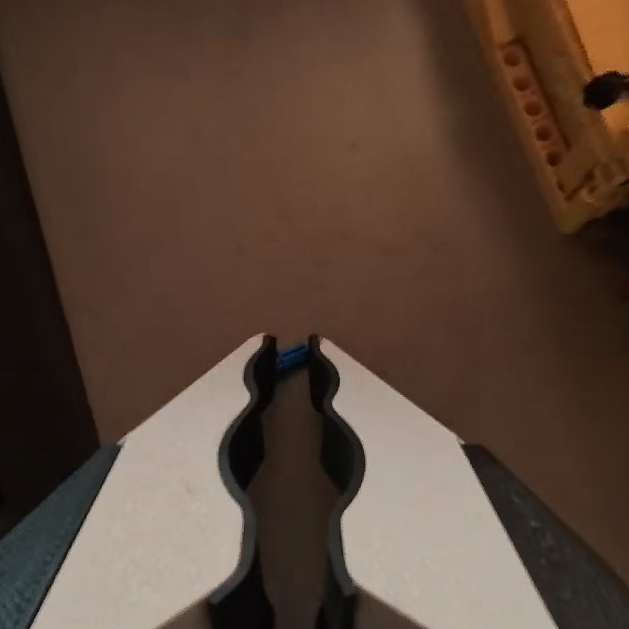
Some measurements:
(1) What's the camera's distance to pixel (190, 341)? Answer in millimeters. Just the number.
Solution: 159
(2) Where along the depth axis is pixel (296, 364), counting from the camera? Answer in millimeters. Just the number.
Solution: 154
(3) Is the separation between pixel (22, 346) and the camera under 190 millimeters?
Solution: yes
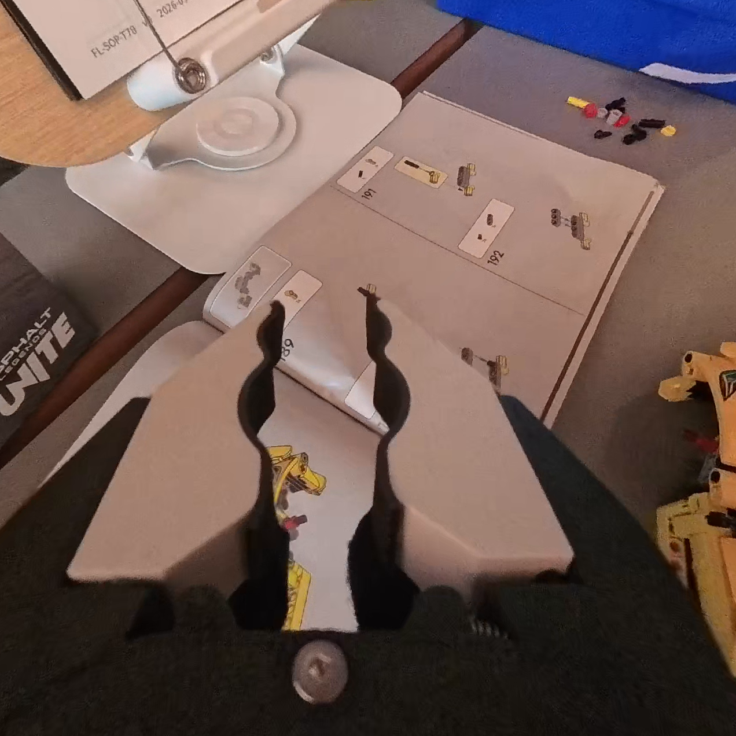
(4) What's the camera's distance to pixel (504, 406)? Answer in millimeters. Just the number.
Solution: 95
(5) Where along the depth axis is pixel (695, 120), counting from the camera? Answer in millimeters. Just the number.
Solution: 363
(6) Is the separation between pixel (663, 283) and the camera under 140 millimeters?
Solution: no
